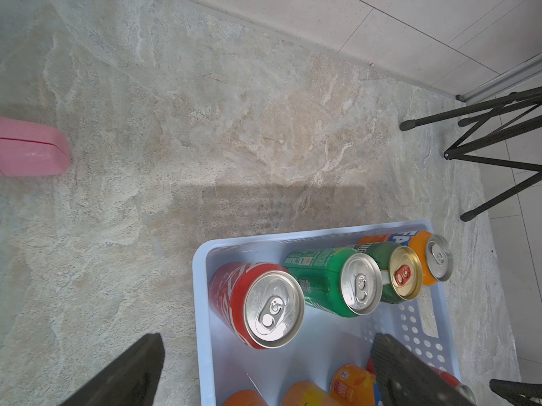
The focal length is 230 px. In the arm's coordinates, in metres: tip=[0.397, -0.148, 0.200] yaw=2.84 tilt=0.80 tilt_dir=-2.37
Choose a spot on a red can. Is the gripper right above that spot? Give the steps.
Red can: pixel (256, 298)
Going straight down, the gripper lands at: (197, 294)
Error right in the picture ≈ 0.025 m
Error up in the picture ≈ 0.008 m
Picture right, in the arm's axes = (cos(yaw), sin(yaw)) = (cos(2.84), sin(2.84)) = (-0.955, 0.297)
Picture up, in the arm's axes = (-sin(yaw), cos(yaw)) = (-0.297, -0.955)
Move = error right · picture right + error up · picture up = 0.025 · (-0.955, 0.297) + 0.008 · (-0.297, -0.955) = (-0.026, 0.000) m
Target = tip + move = (0.397, -0.148) + (-0.026, 0.000) = (0.371, -0.148) m
Distance to move = √((-0.026)² + 0.000²) = 0.026 m
Lined up (within 0.02 m)? 0.026 ≥ 0.02, so no
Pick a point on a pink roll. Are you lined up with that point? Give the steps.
Pink roll: pixel (1, 145)
Going straight down, the gripper lands at: (197, 294)
Error right in the picture ≈ -0.159 m
Error up in the picture ≈ 0.116 m
Picture right, in the arm's axes = (cos(yaw), sin(yaw)) = (cos(2.84), sin(2.84)) = (-0.955, 0.297)
Picture up, in the arm's axes = (-sin(yaw), cos(yaw)) = (-0.297, -0.955)
Move = error right · picture right + error up · picture up = -0.159 · (-0.955, 0.297) + 0.116 · (-0.297, -0.955) = (0.117, -0.158) m
Target = tip + move = (0.397, -0.148) + (0.117, -0.158) = (0.514, -0.306) m
Distance to move = √(0.117² + (-0.158)²) = 0.197 m
Lined up (within 0.02 m)? 0.197 ≥ 0.02, so no
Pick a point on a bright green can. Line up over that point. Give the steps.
Bright green can: pixel (337, 275)
Going straight down, the gripper lands at: (197, 294)
Error right in the picture ≈ 0.106 m
Error up in the picture ≈ 0.020 m
Picture right, in the arm's axes = (cos(yaw), sin(yaw)) = (cos(2.84), sin(2.84)) = (-0.955, 0.297)
Picture up, in the arm's axes = (-sin(yaw), cos(yaw)) = (-0.297, -0.955)
Move = error right · picture right + error up · picture up = 0.106 · (-0.955, 0.297) + 0.020 · (-0.297, -0.955) = (-0.107, 0.012) m
Target = tip + move = (0.397, -0.148) + (-0.107, 0.012) = (0.290, -0.136) m
Distance to move = √((-0.107)² + 0.012²) = 0.108 m
Lined up to begin with (within 0.02 m)? 0.108 ≥ 0.02, so no
